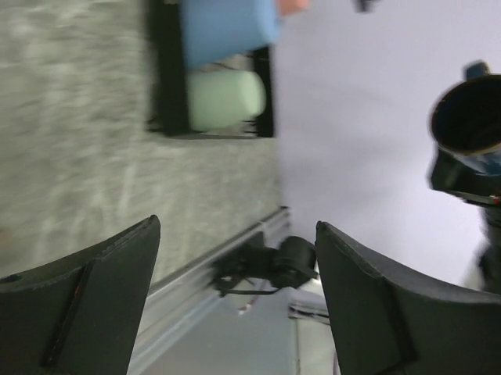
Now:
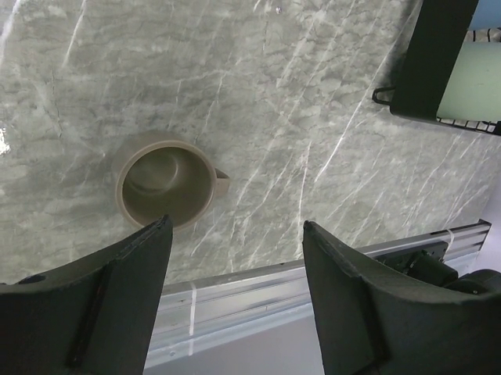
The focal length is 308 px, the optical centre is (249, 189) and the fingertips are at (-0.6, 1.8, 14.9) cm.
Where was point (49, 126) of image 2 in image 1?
out of view
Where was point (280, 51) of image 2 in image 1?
[30, 102]
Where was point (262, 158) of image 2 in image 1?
[49, 206]
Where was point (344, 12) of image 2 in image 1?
[88, 63]
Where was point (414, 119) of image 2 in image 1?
[188, 138]
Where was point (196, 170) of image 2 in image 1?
out of view
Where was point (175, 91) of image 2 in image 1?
out of view
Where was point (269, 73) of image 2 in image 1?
[25, 125]
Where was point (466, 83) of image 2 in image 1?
[209, 101]
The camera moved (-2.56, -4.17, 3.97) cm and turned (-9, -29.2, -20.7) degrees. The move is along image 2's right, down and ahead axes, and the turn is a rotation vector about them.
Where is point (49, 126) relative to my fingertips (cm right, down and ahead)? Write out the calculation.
Same point in image 1: out of view, so can't triangulate
Estimated depth ≈ 19.9 cm
Right of the camera ≈ -13.1 cm
Down from the camera ≈ -4.2 cm
From the fingertips = (right, down, depth) - fingertips = (-13.1, -4.2, 19.9) - (-0.6, 1.8, 14.9) = (-12.5, -6.0, 5.0) cm
Between the fingers? no
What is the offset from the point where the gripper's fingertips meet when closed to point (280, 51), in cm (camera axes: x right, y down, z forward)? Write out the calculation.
Same point in image 1: (30, 102)
Lens distortion: small, but the point shifts too little to triangulate reliably
Estimated depth ≈ 26.2 cm
Right of the camera ≈ 2.7 cm
Down from the camera ≈ -11.9 cm
From the fingertips = (right, down, depth) - fingertips = (2.7, -11.9, 26.2) - (-0.6, 1.8, 14.9) = (3.3, -13.7, 11.3) cm
Between the fingers? no
